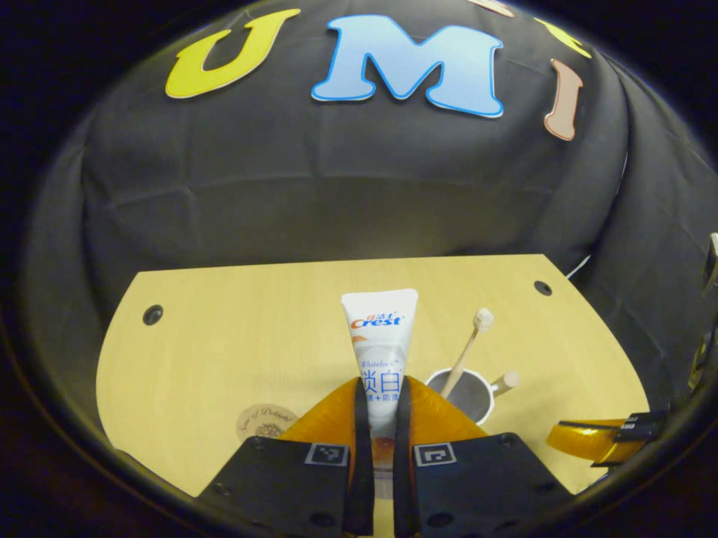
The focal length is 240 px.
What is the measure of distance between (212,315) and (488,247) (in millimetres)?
715

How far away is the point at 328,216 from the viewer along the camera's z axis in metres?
0.523

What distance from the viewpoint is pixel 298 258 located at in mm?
578

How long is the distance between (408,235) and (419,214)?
66mm

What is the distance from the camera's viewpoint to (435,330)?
0.388 metres

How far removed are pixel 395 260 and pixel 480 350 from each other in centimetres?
29.7

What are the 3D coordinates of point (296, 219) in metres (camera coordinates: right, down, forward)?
(-0.144, -0.128, 0.518)

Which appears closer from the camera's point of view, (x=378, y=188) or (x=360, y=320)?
(x=360, y=320)

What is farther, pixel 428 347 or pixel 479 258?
pixel 479 258

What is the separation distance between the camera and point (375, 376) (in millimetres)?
118

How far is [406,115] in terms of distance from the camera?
38.4 cm

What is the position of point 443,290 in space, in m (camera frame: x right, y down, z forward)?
(0.178, 0.051, 0.473)

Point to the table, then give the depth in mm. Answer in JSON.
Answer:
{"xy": [218, 352], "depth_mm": 318}

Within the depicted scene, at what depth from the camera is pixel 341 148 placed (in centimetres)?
42.9

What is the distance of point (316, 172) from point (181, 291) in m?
0.414

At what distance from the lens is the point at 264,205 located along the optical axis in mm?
488

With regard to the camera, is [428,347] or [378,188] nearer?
[428,347]

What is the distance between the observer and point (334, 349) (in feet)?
1.156

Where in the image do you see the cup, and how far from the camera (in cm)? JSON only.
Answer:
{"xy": [465, 393], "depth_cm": 21.3}
